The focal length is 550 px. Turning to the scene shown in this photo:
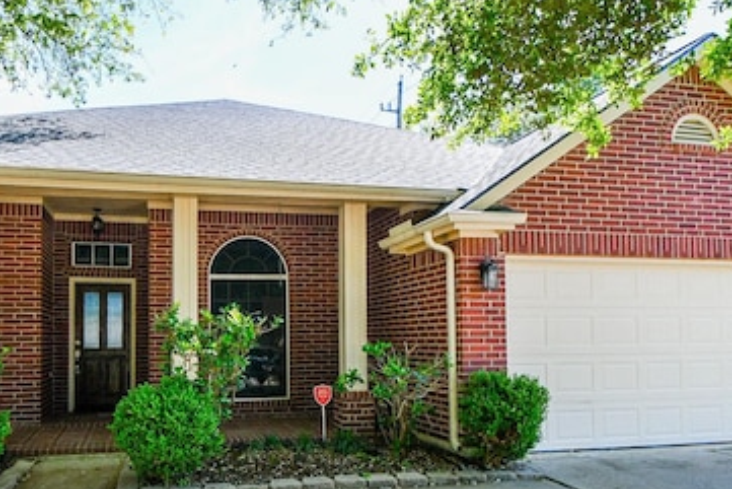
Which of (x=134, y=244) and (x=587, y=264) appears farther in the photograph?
(x=134, y=244)

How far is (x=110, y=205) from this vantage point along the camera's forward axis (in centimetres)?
751

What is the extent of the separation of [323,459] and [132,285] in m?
4.66

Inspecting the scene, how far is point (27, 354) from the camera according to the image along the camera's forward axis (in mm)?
6564

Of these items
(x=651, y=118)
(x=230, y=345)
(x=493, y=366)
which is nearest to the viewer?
(x=230, y=345)

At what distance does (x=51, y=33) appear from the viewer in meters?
6.78

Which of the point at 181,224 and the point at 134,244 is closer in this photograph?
the point at 181,224

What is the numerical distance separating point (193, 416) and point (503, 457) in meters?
3.24

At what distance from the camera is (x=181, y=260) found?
6460 millimetres

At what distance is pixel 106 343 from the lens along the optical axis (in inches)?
325

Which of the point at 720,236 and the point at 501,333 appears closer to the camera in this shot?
the point at 501,333

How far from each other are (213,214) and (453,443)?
4.67 m

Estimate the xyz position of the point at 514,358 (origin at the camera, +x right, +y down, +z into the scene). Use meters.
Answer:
(1.64, 1.35, 6.65)

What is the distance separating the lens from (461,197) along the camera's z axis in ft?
23.1

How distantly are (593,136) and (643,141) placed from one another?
1252 millimetres

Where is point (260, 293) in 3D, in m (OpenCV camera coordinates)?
(-1.66, 0.77, 8.33)

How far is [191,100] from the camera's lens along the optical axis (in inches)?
431

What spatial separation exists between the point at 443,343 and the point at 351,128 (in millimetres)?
5453

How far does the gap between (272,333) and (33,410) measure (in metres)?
3.63

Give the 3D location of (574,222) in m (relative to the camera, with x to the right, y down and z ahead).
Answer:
(2.33, -0.19, 7.08)

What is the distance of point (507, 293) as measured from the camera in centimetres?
672

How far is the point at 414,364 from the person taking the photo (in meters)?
7.08

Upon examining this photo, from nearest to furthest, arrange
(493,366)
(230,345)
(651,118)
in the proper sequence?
(230,345)
(493,366)
(651,118)
